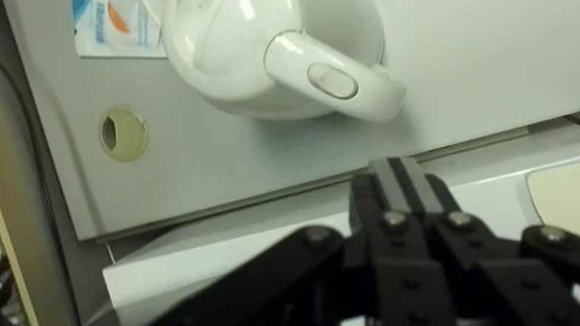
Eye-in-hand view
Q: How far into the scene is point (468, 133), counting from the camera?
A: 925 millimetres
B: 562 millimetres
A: B
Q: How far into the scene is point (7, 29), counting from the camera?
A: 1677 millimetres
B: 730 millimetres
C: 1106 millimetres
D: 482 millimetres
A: B
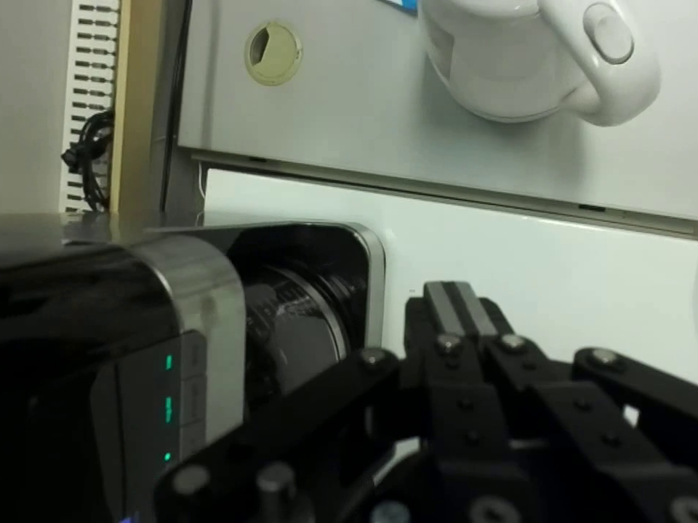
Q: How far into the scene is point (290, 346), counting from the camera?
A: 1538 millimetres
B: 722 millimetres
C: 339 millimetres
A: C
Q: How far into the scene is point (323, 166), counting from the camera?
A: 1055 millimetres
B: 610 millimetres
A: B
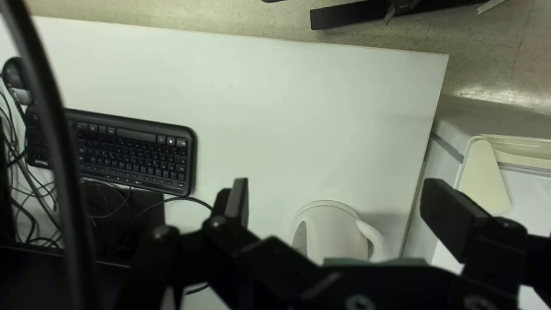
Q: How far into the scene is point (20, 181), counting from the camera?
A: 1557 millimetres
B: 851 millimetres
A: B
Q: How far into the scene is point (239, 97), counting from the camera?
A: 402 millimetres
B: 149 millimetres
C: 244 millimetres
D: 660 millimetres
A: D
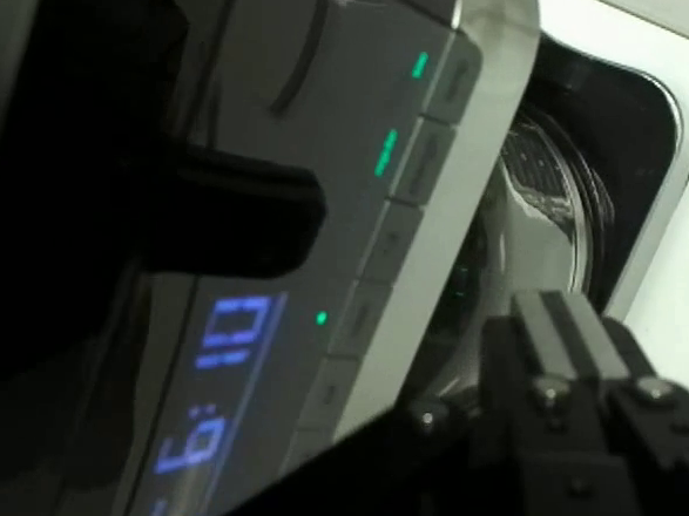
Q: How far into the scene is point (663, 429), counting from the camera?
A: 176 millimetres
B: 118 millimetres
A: B
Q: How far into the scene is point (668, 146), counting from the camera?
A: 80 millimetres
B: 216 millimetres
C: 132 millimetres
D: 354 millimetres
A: D
